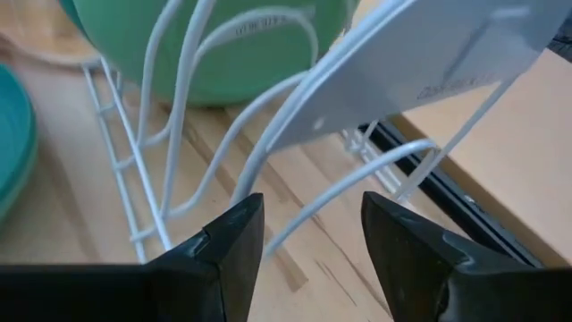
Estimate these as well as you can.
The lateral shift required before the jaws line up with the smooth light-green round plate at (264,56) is 0.030m to the left.
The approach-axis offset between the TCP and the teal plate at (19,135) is 0.110m.
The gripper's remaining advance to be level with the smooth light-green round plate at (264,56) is 0.196m.
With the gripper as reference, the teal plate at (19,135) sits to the left.
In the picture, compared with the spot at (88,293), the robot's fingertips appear higher.
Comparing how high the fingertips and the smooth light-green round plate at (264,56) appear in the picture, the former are lower.
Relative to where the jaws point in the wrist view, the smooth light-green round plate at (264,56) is 0.050m up.
